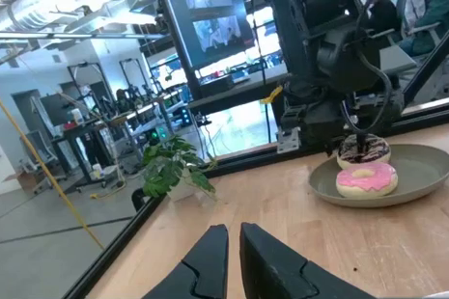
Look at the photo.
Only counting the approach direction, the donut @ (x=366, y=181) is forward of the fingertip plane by 12.0 inches.
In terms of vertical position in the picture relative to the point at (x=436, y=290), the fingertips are further up.
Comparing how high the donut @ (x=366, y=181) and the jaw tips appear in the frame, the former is higher.
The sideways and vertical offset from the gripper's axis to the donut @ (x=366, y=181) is 8.6 inches right and 3.9 inches down.
